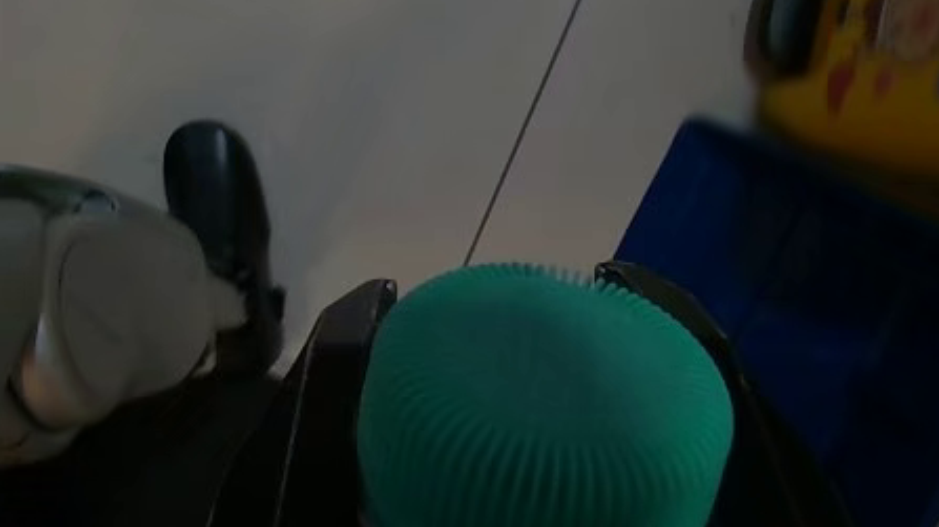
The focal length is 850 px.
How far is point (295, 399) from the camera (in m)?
0.076
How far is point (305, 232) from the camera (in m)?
0.655
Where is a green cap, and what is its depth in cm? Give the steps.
Pixel: (545, 435)
Endpoints: (357, 464), (725, 467)
Apparent size = √((725 - 357)² + (467 - 464)²) = 368 px
Physical size ≈ 2.8 cm
Distance from the camera = focal length · physical size / apparent size = 850 · 2.8 / 368 = 6.5 cm
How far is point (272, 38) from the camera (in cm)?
64.2
